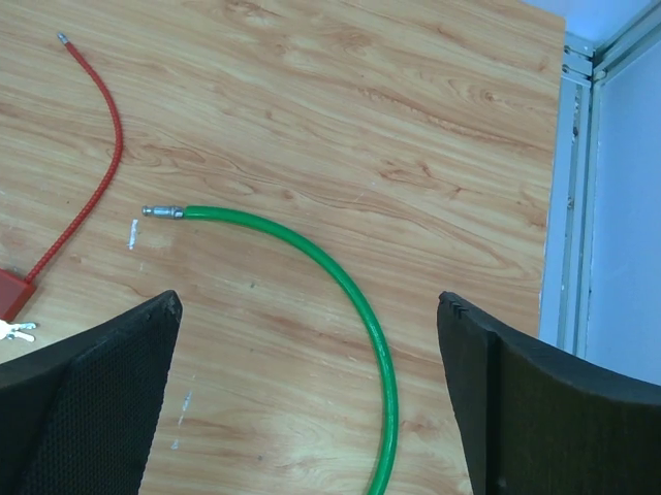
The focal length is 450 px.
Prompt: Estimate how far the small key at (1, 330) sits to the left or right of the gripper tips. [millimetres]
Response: left 237

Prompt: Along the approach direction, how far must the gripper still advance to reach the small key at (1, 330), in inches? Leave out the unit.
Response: 3.2

